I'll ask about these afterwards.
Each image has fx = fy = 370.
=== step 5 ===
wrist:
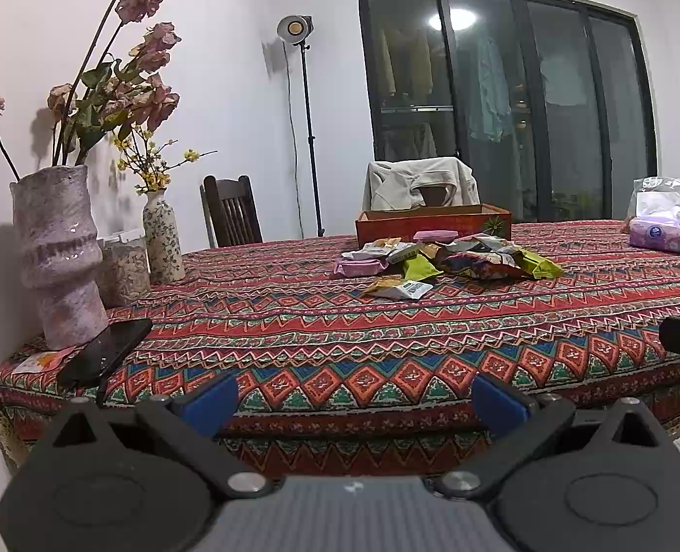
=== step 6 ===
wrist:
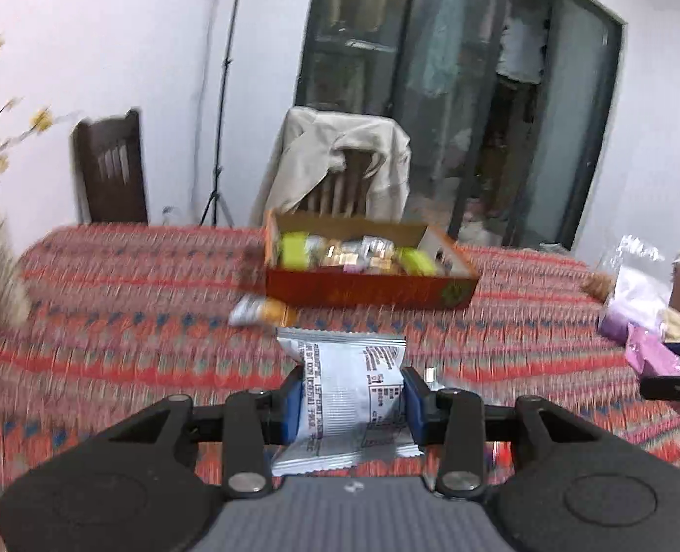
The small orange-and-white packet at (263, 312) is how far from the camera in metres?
0.474 m
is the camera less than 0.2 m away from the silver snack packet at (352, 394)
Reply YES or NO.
YES
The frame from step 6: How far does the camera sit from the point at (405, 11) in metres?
1.731 m
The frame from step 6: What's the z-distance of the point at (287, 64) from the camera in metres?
1.686 m
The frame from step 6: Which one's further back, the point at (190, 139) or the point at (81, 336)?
the point at (190, 139)
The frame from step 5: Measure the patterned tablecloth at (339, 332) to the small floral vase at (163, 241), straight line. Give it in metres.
0.478 m
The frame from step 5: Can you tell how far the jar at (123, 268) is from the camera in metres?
0.565 m
